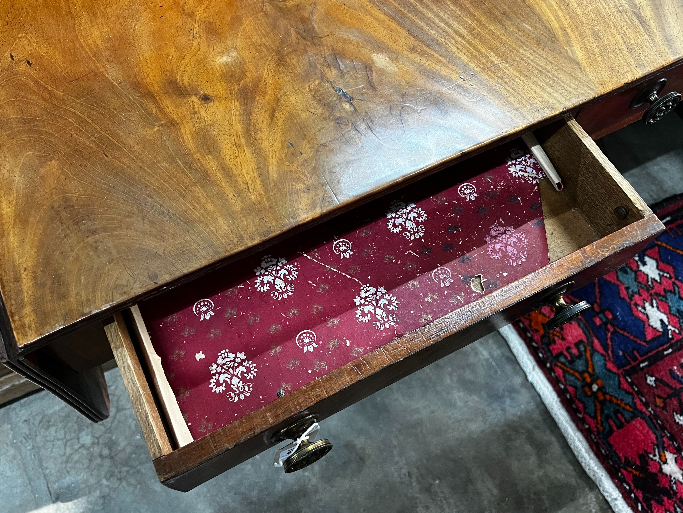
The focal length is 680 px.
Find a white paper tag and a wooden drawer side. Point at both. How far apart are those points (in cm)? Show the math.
White paper tag: pixel (296, 444), depth ≈ 58.7 cm
Wooden drawer side: pixel (137, 387), depth ≈ 55.2 cm
Difference in the image plane ≈ 13.7 cm
Depth difference = 58.7 - 55.2 = 3.5 cm
Straight-line distance = √(difference in the image plane² + depth difference²) = √(13.7² + 3.5²) = 14.1 cm
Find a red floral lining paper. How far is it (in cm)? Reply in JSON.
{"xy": [346, 290], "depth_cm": 64.8}
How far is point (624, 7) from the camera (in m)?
0.67
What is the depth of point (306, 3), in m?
0.65
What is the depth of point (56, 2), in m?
0.63
